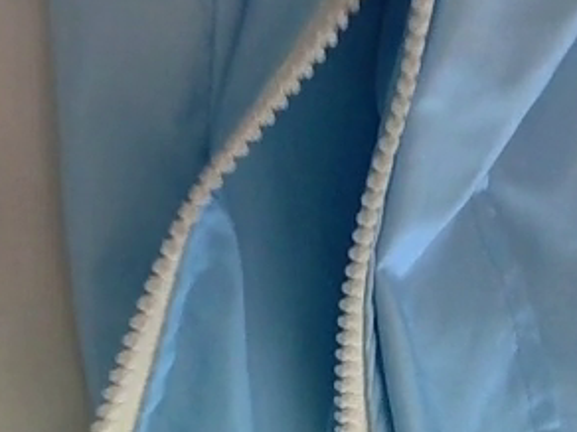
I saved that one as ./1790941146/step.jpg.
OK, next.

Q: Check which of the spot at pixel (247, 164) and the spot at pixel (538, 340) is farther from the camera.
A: The spot at pixel (538, 340).
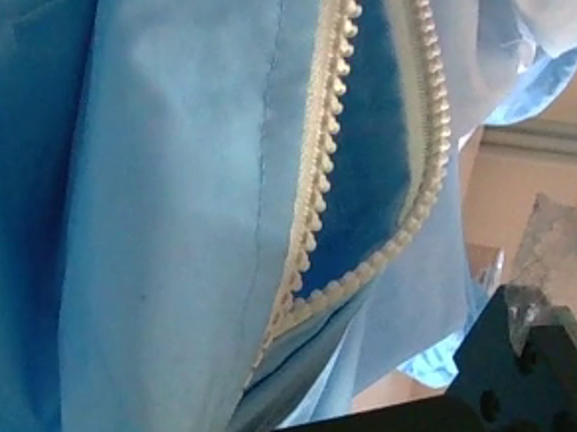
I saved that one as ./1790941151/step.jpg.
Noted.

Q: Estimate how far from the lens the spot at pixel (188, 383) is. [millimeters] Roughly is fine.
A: 100 millimeters.
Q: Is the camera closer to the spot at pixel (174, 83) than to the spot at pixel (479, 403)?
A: Yes.
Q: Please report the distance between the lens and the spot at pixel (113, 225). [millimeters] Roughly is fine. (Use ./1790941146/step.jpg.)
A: 152 millimeters.
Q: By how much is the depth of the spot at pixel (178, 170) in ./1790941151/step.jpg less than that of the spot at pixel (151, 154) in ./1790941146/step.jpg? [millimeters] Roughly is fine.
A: 49 millimeters.
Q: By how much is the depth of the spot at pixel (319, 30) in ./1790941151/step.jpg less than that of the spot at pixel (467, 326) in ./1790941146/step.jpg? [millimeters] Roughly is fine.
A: 77 millimeters.
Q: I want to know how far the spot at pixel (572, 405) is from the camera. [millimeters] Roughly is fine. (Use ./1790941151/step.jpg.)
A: 136 millimeters.
